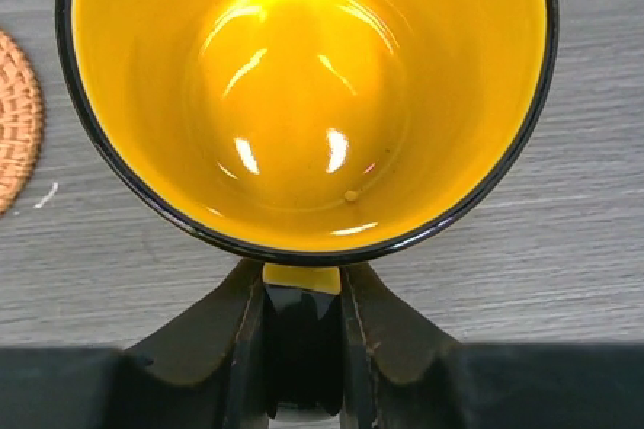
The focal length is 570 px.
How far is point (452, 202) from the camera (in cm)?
9.5
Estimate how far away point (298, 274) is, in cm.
10.9
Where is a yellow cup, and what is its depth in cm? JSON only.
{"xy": [308, 19], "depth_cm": 14.3}
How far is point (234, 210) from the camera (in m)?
0.121
